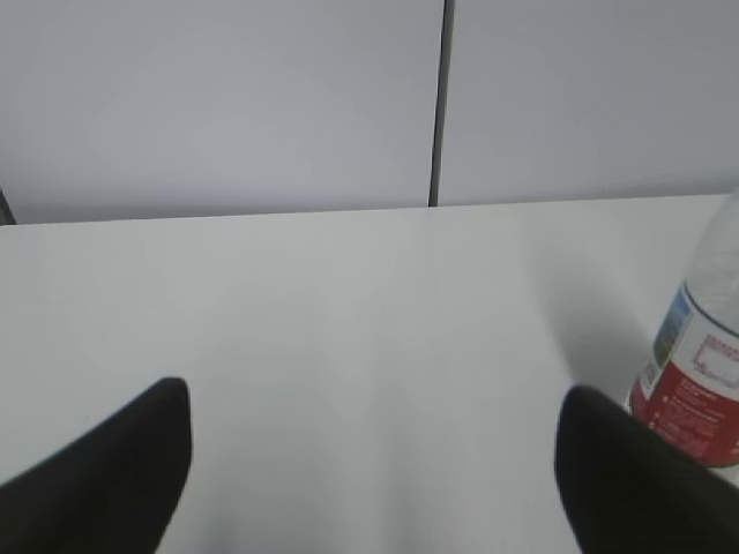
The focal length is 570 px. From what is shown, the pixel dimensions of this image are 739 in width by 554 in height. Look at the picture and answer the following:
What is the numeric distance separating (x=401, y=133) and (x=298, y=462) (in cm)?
28.9

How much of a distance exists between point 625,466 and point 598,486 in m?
0.011

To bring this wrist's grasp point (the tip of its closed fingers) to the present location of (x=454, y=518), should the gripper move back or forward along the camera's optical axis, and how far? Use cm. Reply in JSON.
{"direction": "forward", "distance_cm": 17.3}

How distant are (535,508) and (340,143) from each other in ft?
1.057

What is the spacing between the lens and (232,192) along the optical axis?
1.708 ft

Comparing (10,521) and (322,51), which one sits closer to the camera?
(10,521)

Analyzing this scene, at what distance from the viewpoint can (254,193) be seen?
20.56 inches

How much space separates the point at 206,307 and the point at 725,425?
1.063 ft

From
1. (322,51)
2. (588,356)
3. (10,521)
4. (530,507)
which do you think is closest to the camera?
(10,521)

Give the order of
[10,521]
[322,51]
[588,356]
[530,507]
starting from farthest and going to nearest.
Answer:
[322,51]
[588,356]
[530,507]
[10,521]

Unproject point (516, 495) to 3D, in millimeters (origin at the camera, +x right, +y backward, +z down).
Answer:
(78, -303, 126)

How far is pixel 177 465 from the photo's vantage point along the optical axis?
11.1cm

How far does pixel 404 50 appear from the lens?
449mm

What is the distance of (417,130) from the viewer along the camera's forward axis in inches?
19.26

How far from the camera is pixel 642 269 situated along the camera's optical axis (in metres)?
0.454

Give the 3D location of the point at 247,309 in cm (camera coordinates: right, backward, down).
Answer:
(-8.9, -41.5, 3.8)

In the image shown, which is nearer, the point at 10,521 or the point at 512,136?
the point at 10,521

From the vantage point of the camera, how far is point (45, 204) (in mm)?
522

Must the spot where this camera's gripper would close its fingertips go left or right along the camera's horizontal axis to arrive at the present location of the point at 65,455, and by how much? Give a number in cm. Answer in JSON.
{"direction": "left", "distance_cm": 4.8}

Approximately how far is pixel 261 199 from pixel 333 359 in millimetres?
207

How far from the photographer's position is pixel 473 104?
0.479 m

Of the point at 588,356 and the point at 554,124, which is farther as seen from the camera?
the point at 554,124

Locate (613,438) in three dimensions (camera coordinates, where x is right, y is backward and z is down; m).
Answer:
(0.041, -0.096, 0.030)

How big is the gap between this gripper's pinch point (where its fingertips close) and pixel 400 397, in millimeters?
240

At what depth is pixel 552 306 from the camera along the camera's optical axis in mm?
419

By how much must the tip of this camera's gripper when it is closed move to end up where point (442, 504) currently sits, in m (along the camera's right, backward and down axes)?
(0.036, -0.178, 0.098)

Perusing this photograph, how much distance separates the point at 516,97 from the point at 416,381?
10.22 inches
